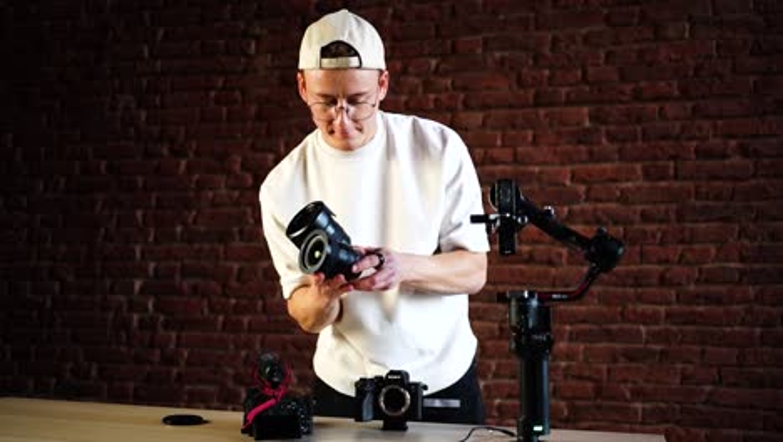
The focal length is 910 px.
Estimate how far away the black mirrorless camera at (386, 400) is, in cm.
189.0
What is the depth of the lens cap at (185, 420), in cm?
204.1
